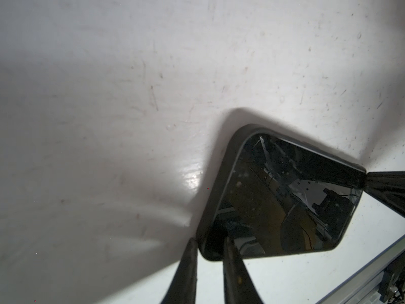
Operator: Estimate the real-world distance between the glossy screen @ 278,200 and the black phone case @ 215,194.
Robot: Estimated: 44 mm.
Operator: Estimate the real-world distance between the point at 336,267 and the point at 180,64.
Robot: Estimated: 255 mm.
Operator: Estimate the real-world distance between the point at 315,111 and the point at 291,25.
Robot: Estimated: 49 mm.
Operator: Estimate the real-world distance between the point at 274,280 and the point at 204,136.
Robot: Estimated: 138 mm.
Operator: From where this photo was taken, how far away is the glossy screen @ 278,200?
Robot: Depth: 105 mm.
Operator: Which one is more in the foreground, the point at 274,280 or the black phone case @ 215,194?
Robot: The black phone case @ 215,194 is in front.
